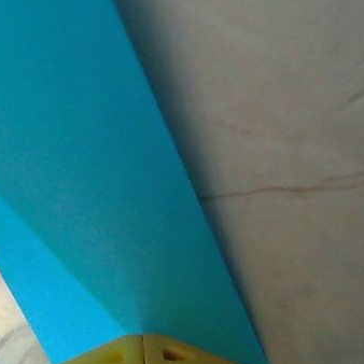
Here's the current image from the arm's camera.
Tell me the distance between the camera and the paper at (46, 122). Give it in centimeters. -> ~7.2 centimetres.
From the camera, how far is point (99, 223)? Give it in centimeters. -> ~7.8 centimetres.
I need the actual distance from the paper at (46, 122) to point (157, 0), not the on-screen one. Give it in centimeters. -> ~3.2 centimetres.
Guess how far point (157, 0) is from the lens. Give it in centimeters. -> ~5.0 centimetres.
Determine whether point (347, 170) is positioned at a distance of less than 2 centimetres from the camera. (Y/N) -> N.
What's the 3D distance point (29, 19) to point (54, 135)? Give it in centimeters. -> ~2.0 centimetres.
How far is point (347, 170) away from point (229, 266)? Give it in centimeters. -> ~2.5 centimetres.
